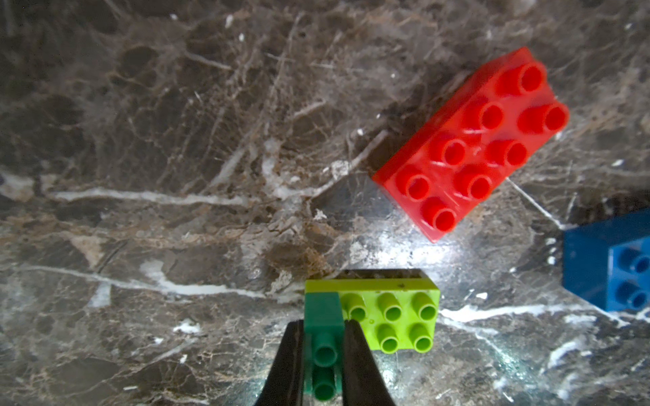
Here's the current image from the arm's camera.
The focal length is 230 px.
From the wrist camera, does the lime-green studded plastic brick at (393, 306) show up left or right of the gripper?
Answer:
right
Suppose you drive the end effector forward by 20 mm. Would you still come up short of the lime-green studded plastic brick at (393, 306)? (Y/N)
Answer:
N
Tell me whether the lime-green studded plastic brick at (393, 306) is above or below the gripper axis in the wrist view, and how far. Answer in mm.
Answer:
up: 5
